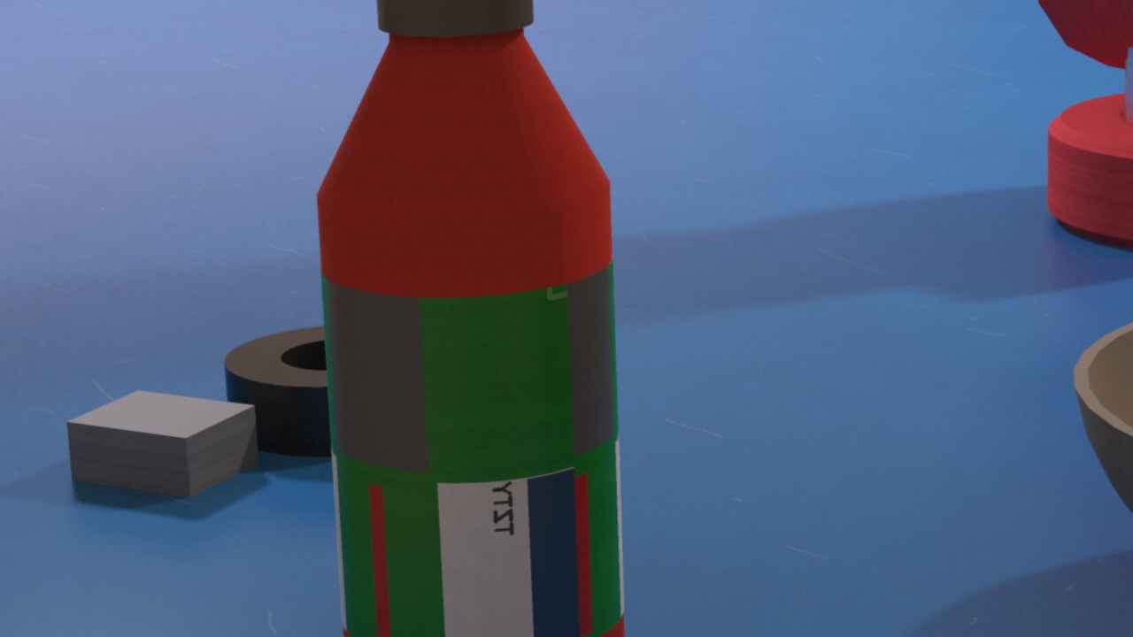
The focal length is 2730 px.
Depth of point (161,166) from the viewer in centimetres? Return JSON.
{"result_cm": 108.4}
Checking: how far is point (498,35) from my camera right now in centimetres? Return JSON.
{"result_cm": 51.5}
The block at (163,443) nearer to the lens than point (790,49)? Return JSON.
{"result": true}
